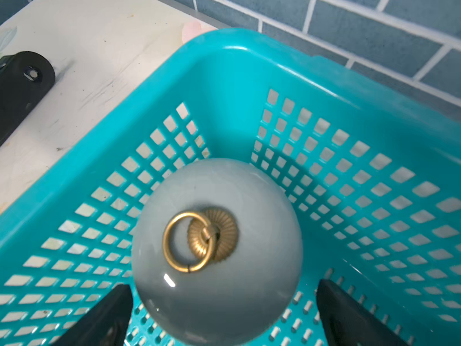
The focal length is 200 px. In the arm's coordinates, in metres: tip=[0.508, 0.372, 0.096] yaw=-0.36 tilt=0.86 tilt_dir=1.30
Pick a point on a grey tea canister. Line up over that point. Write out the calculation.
Grey tea canister: at (215, 239)
Where the gripper would land: (218, 287)
Error right in the image ≈ 0.001 m
Error up in the image ≈ 0.019 m
Image right, in the arm's axes = (cos(yaw), sin(yaw)) = (cos(-0.36), sin(-0.36)) = (0.936, -0.352)
Image up, in the arm's axes = (-sin(yaw), cos(yaw)) = (0.352, 0.936)
Move = error right × image right + error up × image up = 0.001 × (0.936, -0.352) + 0.019 × (0.352, 0.936) = (0.008, 0.017) m
Goal = tip + move = (0.508, 0.372) + (0.008, 0.017) = (0.516, 0.389) m
Length of the move = √(0.008² + 0.017²) = 0.019 m
Already lined up (within 0.02 m)? 0.019 < 0.02, so yes
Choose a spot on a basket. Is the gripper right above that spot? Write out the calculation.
Basket: at (239, 58)
Where the gripper would land: (218, 287)
Error right in the image ≈ 0.014 m
Error up in the image ≈ 0.109 m
Image right, in the arm's axes = (cos(yaw), sin(yaw)) = (cos(-0.36), sin(-0.36)) = (0.936, -0.352)
Image up, in the arm's axes = (-sin(yaw), cos(yaw)) = (0.352, 0.936)
Move = error right × image right + error up × image up = 0.014 × (0.936, -0.352) + 0.109 × (0.352, 0.936) = (0.051, 0.097) m
Goal = tip + move = (0.508, 0.372) + (0.051, 0.097) = (0.559, 0.469) m
Length of the move = √(0.051² + 0.097²) = 0.110 m
Lined up (within 0.02 m)? 0.110 ≥ 0.02, so no
